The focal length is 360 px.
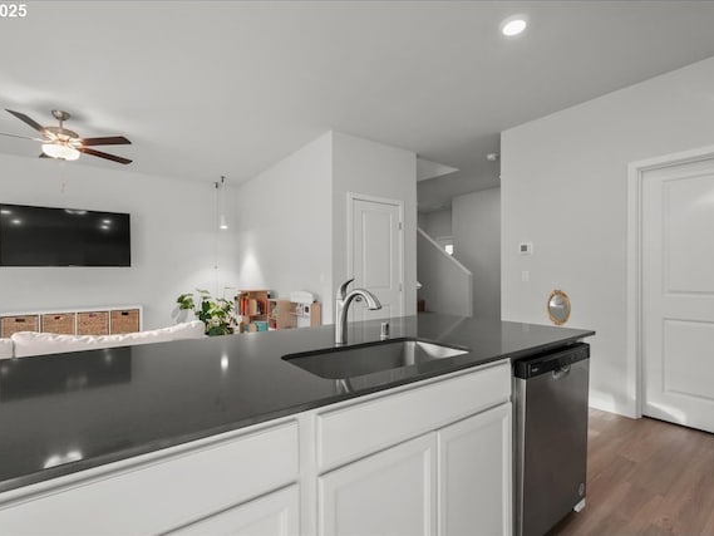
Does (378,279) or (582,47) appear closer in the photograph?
(582,47)

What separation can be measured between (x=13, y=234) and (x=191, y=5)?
15.3 ft

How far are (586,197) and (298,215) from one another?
10.4ft

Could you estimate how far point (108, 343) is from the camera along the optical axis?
212 cm

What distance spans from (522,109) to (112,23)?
3.26m

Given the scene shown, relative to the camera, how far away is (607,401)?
3.02 m

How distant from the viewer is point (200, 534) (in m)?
0.75

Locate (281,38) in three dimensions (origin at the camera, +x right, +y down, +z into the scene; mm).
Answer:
(-490, -1513, 2404)

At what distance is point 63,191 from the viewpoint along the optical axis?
5.37m

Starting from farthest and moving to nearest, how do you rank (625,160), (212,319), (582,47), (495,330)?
(212,319) → (625,160) → (582,47) → (495,330)

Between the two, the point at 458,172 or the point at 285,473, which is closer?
the point at 285,473

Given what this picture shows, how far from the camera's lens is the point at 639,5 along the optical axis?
2.06m

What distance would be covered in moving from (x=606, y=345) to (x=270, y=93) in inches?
143

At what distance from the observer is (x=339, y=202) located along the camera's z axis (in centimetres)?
396

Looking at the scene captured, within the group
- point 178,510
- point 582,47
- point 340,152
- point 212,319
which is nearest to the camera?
point 178,510

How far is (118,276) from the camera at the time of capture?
18.8 ft

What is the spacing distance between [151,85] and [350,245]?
2.28m

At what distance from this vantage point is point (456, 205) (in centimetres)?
756

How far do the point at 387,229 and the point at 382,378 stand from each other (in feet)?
11.2

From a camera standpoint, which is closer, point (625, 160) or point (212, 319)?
point (625, 160)

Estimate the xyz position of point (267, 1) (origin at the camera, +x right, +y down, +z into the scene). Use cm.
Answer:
(-50, -152, 208)

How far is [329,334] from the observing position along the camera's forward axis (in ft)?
5.73

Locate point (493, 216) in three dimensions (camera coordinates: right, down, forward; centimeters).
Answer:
(264, -99, 685)
